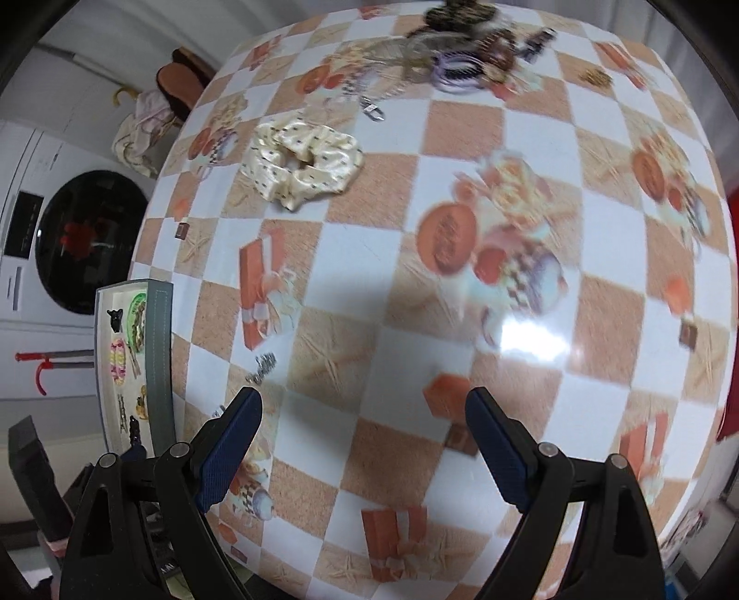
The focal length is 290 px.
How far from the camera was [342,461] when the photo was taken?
7.71 inches

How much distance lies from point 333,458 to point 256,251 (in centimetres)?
18.5

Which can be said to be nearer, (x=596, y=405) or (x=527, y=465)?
(x=527, y=465)

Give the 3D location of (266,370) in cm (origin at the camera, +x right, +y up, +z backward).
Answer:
(-7.9, -4.6, -22.3)

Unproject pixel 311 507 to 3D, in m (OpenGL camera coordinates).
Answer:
(-0.044, -0.166, -0.202)

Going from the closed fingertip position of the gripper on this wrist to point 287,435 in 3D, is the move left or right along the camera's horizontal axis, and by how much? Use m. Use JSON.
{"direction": "left", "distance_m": 0.062}

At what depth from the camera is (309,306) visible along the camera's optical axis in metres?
0.213

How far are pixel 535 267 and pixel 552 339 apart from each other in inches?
1.90

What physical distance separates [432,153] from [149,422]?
379 mm

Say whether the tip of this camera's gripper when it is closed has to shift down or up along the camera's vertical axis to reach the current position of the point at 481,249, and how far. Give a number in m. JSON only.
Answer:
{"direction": "up", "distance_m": 0.080}

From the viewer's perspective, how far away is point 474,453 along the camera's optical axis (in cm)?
16.5

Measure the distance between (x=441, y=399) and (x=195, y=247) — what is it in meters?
0.283

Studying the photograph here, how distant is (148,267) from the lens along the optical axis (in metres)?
0.301

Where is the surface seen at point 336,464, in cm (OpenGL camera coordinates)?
(-1.9, -11.5, -19.7)

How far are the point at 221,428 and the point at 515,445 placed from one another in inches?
3.62

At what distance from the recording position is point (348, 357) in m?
0.200

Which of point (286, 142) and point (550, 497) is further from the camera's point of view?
point (286, 142)

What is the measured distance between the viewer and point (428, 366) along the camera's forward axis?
7.11 inches

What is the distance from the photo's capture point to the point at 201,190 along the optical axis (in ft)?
0.901

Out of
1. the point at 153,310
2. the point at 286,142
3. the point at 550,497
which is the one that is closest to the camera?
the point at 550,497

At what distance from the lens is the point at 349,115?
216 millimetres

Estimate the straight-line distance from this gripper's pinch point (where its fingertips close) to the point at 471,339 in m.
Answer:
0.084

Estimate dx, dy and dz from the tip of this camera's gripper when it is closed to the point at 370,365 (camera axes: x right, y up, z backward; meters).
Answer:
(0.005, 0.002, -0.065)

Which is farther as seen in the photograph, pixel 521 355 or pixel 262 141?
pixel 262 141

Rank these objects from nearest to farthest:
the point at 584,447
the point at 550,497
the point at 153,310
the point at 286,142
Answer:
the point at 550,497 → the point at 584,447 → the point at 286,142 → the point at 153,310

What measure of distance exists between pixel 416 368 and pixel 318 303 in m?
0.086

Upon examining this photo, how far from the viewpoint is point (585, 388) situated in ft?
0.465
